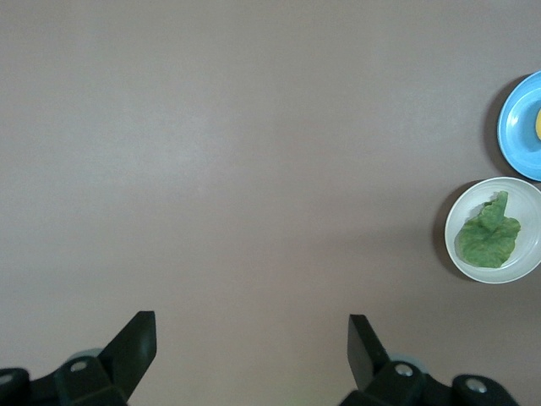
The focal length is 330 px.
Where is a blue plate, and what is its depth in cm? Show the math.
Position in the image: (516, 127)
Edge pixels: (519, 83), (519, 172)
Size in pixels = 172 - 83 = 89 px
Physical size: about 15.4 cm
Distance from the camera = focal length * physical size / size in pixels = 330 * 15.4 / 89 = 57.1 cm
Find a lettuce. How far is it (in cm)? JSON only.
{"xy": [489, 238], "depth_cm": 60.4}
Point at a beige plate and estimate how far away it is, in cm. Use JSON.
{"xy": [453, 254], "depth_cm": 60.1}
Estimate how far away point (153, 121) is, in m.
0.599
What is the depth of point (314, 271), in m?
0.630
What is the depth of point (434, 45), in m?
0.578
